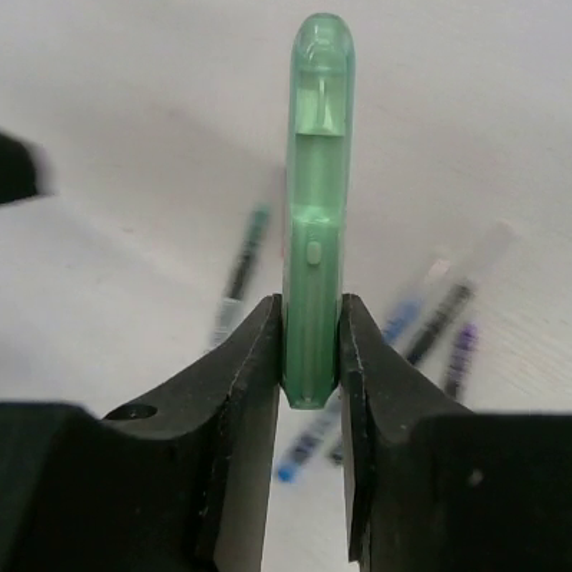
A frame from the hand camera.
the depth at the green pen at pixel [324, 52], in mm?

107

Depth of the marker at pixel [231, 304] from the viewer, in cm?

31.4

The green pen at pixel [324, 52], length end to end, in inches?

3.2

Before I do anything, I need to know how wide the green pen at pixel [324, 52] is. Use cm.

1.1

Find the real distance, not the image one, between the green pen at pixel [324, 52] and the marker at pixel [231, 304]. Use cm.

22.6

